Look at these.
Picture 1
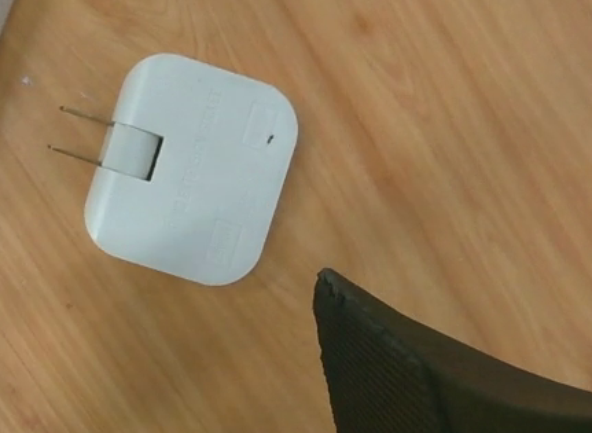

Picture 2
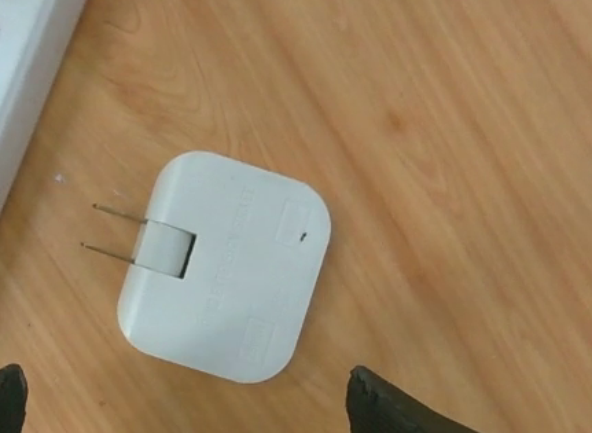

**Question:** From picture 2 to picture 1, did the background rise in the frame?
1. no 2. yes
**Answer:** 2

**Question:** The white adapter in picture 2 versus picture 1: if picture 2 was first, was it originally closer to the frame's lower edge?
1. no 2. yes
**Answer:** 2

